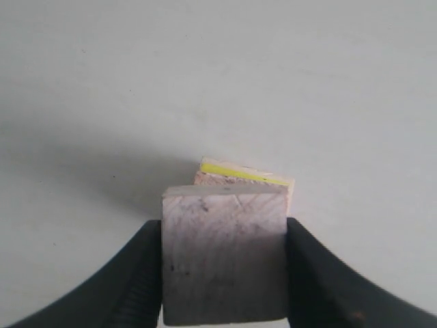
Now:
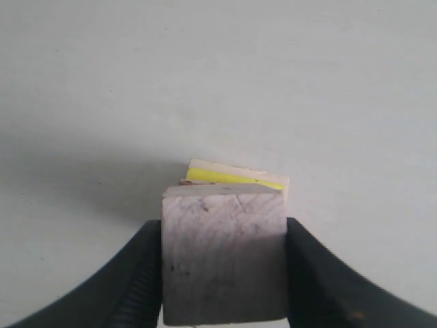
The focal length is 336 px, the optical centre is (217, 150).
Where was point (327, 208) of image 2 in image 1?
[329, 210]
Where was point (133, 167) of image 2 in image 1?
[146, 162]
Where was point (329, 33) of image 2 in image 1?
[339, 44]
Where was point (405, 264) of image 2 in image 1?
[403, 268]
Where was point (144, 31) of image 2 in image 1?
[163, 34]
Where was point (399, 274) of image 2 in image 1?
[396, 277]
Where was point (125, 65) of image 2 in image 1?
[143, 66]
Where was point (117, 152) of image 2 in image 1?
[132, 147]
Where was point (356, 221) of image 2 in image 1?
[356, 224]
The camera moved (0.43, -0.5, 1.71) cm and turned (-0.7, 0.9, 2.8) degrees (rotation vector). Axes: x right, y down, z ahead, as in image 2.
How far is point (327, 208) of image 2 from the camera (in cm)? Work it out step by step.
Same point in image 1: (329, 210)
Lens distortion: small
With the camera's turn undone = (329, 210) rotated by (0.7, -0.9, -2.8) degrees = (326, 200)
Disparity in y = 200 − 208 = -8 px, too small to triangulate
Depth ≈ 33.3 cm
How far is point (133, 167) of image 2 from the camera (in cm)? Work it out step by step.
Same point in image 1: (146, 162)
Lens distortion: small
With the camera's turn undone = (146, 162) rotated by (0.7, -0.9, -2.8) degrees = (141, 162)
Disparity in x = 141 − 133 = 8 px, too small to triangulate
Depth ≈ 35.2 cm
